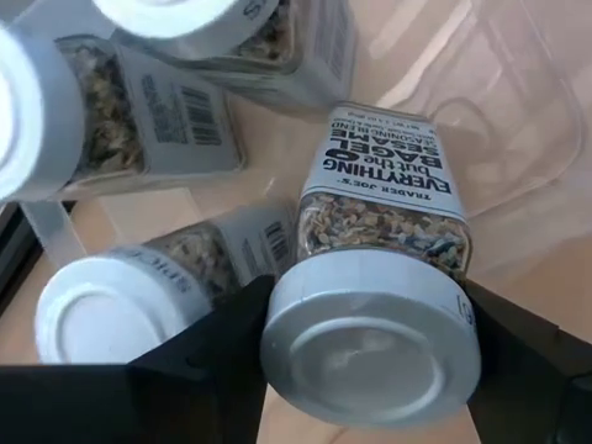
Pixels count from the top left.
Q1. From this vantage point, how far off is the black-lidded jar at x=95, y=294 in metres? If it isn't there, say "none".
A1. none

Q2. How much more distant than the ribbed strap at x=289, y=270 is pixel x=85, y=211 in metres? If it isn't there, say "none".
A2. none

Q3. Locate a white-lidded jar with one point. If it isn't there, say "none".
A3. x=376, y=278

